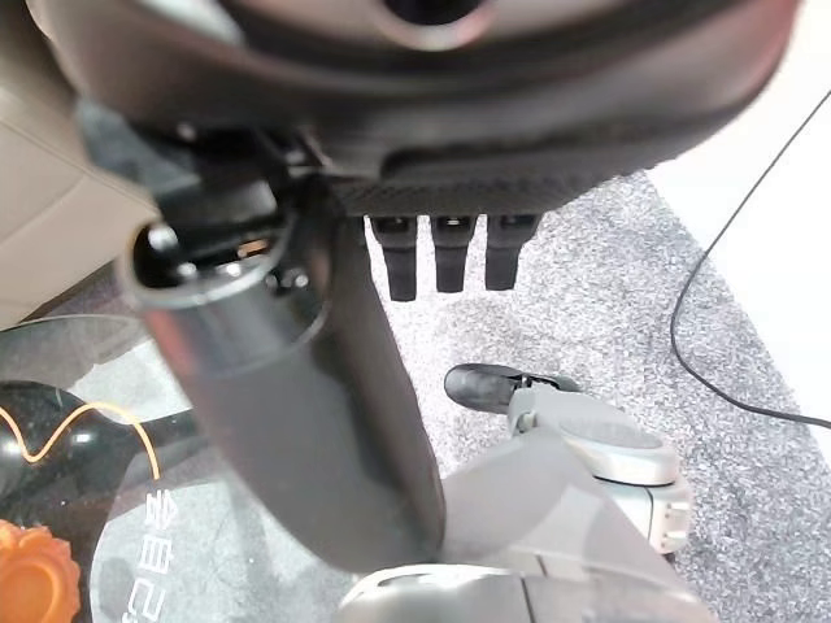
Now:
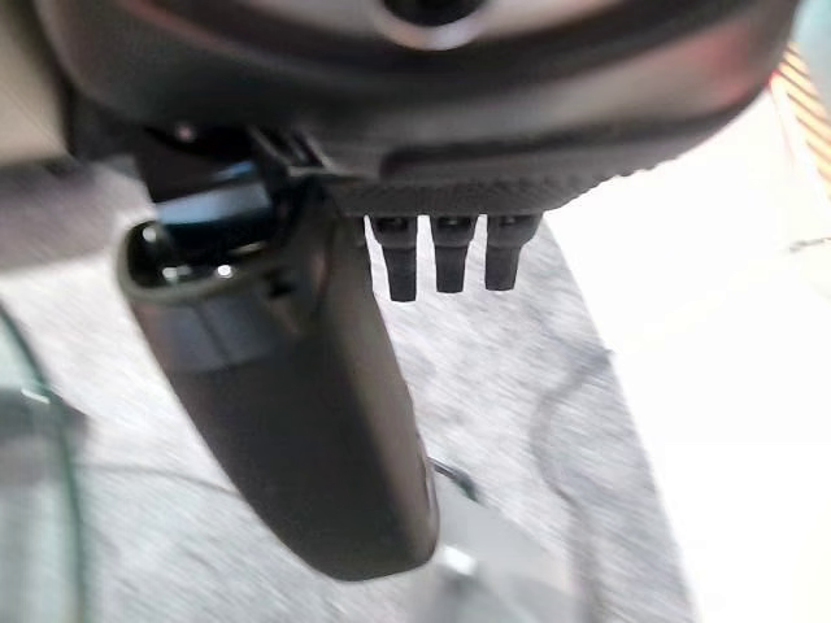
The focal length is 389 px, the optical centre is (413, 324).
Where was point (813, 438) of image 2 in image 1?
out of view
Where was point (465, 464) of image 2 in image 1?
[559, 366]
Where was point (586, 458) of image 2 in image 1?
[676, 333]
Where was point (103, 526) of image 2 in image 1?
hidden
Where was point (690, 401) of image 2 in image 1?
[782, 248]
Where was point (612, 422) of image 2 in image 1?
[698, 292]
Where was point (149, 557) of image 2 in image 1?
hidden
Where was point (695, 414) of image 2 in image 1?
[790, 260]
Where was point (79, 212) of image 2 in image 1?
hidden
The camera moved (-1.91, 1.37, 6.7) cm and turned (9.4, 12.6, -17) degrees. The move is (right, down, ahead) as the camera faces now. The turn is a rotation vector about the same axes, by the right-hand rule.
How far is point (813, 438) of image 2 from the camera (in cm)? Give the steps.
In image 1: out of view, so can't triangulate
Estimated depth ≈ 51.4 cm
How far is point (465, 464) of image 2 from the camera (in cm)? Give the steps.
In image 1: (559, 366)
Lens distortion: small
With the camera's turn undone = (559, 366) rotated by (-9.4, -12.6, 17) degrees = (445, 456)
Disparity in x = 445 - 465 = -20 px
Pixels from centre = 445 - 413 = 32 px
Depth = (focal length × move right - pixels from centre × move ahead) / disparity = (389 × (-1.91) - 32 × 6.7) / (-20) = (-742.99 - 214.4) / (-20) = -957.39 / (-20) = 47.9 cm
